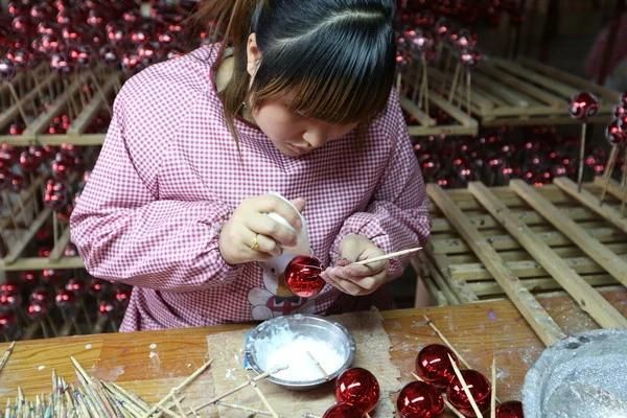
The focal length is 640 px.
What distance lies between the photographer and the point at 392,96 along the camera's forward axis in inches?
53.2

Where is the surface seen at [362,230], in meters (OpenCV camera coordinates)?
(0.09, 0.04, 1.21)

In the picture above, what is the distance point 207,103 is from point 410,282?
6.00 feet

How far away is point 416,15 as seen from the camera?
6.98 ft

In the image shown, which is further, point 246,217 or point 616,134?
point 616,134

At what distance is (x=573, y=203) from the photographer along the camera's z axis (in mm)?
1845

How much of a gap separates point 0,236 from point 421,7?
1571 millimetres

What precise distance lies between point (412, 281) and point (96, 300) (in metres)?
1.32

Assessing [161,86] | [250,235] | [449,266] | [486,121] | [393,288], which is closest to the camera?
[250,235]

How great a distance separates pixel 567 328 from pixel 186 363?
71 cm

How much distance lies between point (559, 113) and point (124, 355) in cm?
168

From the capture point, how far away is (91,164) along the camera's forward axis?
2234mm

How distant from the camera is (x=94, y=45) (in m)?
1.81

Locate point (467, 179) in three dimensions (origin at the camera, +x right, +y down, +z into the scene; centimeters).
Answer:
(54, -11, 227)

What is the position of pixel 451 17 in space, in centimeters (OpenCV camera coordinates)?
(51, -71, 238)

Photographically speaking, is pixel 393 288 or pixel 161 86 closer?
pixel 161 86

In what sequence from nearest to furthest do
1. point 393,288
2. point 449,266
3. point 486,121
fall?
point 449,266, point 486,121, point 393,288

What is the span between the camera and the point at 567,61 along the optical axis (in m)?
5.19

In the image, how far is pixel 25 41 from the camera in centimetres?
183

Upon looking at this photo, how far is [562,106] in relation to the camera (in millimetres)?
2180

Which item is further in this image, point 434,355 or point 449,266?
point 449,266

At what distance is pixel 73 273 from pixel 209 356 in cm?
131

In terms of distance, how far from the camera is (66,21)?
1854 mm
